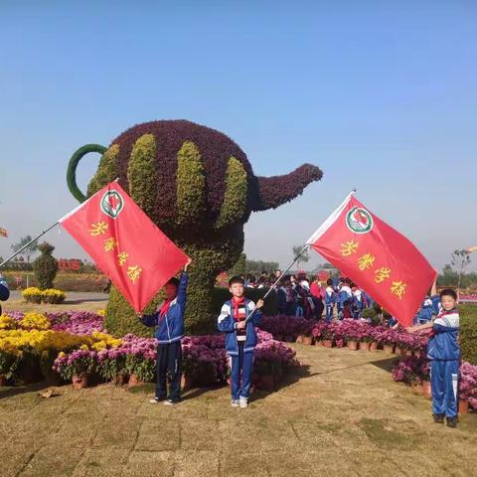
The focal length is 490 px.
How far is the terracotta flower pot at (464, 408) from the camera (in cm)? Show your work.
Edges: (463, 400), (463, 414)
True span ≈ 17.4 cm
Span in the image = 414 - 400 = 14 px
Depth = focal length * true span / span in the image = 490 * 17.4 / 14 = 609.0 cm
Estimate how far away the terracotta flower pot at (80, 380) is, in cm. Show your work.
Edges: (71, 381), (88, 381)
True span ≈ 22.3 cm
Span in the image = 88 - 71 = 17 px
Depth = focal length * true span / span in the image = 490 * 22.3 / 17 = 642.8 cm
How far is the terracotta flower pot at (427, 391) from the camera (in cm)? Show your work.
Edges: (426, 380), (427, 398)
True span ≈ 24.3 cm
Span in the image = sqrt((427 - 426)^2 + (398 - 380)^2) = 18 px
Depth = focal length * true span / span in the image = 490 * 24.3 / 18 = 661.5 cm
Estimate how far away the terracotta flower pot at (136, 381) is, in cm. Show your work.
Edges: (127, 382), (143, 382)
True span ≈ 20.4 cm
Span in the image = 143 - 127 = 16 px
Depth = focal length * true span / span in the image = 490 * 20.4 / 16 = 624.8 cm
